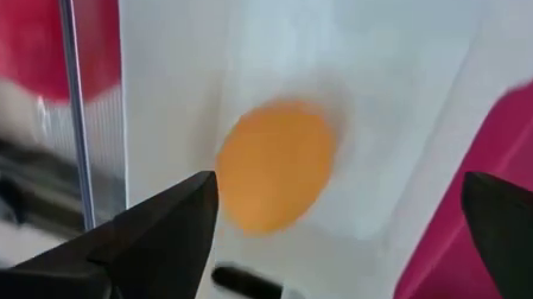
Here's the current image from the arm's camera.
- how wide would u say the small orange-yellow fruit is
a: 12.8cm b: 7.7cm
- b
- Distance between the small orange-yellow fruit at (275,164) and the white basket at (419,61) please
a: 19.2cm b: 8.8cm
- b
